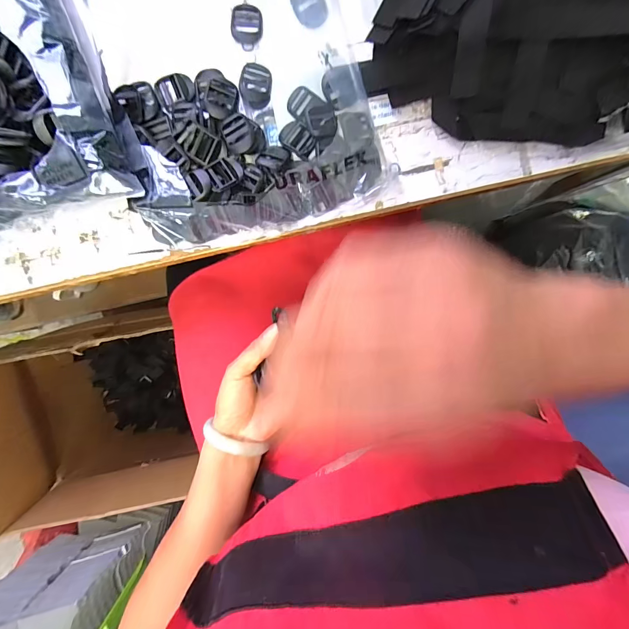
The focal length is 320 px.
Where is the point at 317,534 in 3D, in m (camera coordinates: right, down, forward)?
(0.002, 0.150, 0.216)

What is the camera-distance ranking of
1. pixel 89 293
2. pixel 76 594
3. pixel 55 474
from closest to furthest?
1. pixel 76 594
2. pixel 55 474
3. pixel 89 293

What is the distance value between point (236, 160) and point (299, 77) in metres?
0.115

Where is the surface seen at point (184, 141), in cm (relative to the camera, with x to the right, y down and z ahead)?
(-12.9, -17.2, 31.6)

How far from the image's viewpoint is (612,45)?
28.1cm

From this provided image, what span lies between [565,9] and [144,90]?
401 millimetres

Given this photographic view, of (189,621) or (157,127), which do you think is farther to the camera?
(157,127)

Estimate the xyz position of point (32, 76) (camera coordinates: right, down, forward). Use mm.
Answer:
(-253, -213, 284)

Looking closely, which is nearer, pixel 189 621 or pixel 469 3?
pixel 189 621

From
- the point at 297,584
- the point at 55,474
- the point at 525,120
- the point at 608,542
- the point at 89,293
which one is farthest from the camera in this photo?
the point at 89,293

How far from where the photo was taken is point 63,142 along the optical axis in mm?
285

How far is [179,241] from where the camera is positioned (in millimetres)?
333

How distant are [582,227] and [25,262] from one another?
3.018ft

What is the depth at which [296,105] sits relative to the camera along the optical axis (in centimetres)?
33.3

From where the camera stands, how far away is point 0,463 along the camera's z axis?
627mm

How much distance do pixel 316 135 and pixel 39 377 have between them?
0.885 meters

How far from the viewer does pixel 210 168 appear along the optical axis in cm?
32.6

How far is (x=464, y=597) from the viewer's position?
0.154 m

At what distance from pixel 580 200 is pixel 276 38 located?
76.5 cm

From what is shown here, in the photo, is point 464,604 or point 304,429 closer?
point 464,604

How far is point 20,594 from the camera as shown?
0.617 metres

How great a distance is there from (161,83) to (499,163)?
369 millimetres

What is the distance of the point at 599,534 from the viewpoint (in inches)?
5.73
